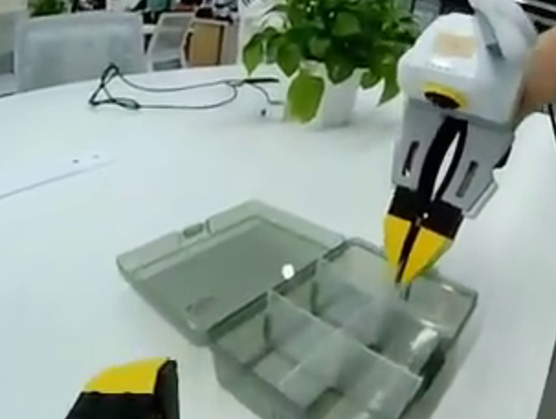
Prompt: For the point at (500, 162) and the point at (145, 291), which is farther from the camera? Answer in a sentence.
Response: It's the point at (145, 291).

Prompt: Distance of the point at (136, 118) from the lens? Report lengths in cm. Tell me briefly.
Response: 69.6 cm, roughly.

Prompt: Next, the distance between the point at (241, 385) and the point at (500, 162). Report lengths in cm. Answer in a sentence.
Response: My estimate is 21.3 cm.

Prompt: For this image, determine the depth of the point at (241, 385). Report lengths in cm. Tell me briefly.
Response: About 20.4 cm from the camera.

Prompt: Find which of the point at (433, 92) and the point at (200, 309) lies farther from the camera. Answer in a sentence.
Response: It's the point at (200, 309).

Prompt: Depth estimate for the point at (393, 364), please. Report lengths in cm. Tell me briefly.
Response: Maybe 18.9 cm.

